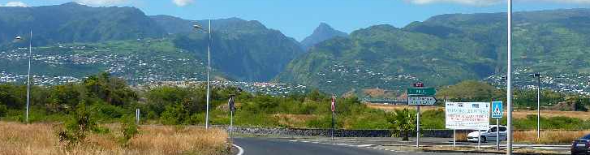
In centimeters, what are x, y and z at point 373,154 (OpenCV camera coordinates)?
(313, 306, 2864)

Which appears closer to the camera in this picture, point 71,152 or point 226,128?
point 71,152

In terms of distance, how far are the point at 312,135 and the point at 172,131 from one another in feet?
67.4

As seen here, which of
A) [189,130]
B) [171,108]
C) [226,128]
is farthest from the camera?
[226,128]

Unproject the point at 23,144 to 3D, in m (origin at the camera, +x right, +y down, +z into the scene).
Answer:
(-8.05, 1.98, 21.92)

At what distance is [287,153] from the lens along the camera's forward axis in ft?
91.6

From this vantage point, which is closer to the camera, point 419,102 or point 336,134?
point 419,102

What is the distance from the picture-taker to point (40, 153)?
54.2 ft

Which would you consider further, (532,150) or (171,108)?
(171,108)

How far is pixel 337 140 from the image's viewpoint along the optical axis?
46.4 m

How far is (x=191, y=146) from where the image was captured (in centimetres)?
2484

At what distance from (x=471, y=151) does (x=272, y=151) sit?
946cm

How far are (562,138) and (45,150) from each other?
3801cm

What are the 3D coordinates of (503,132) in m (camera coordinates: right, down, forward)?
(14.71, 3.89, 50.51)

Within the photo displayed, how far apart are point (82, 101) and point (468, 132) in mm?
38208

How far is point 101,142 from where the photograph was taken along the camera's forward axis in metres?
23.4

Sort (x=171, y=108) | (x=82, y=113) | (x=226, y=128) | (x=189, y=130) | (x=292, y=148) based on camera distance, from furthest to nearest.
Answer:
(x=226, y=128)
(x=171, y=108)
(x=189, y=130)
(x=292, y=148)
(x=82, y=113)

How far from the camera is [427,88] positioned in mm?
35430

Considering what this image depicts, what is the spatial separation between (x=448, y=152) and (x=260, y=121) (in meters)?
40.1

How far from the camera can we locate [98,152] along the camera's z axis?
17.4 meters

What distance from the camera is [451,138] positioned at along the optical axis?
53983 millimetres

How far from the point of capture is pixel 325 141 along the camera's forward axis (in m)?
44.7

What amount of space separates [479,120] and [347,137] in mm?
18889
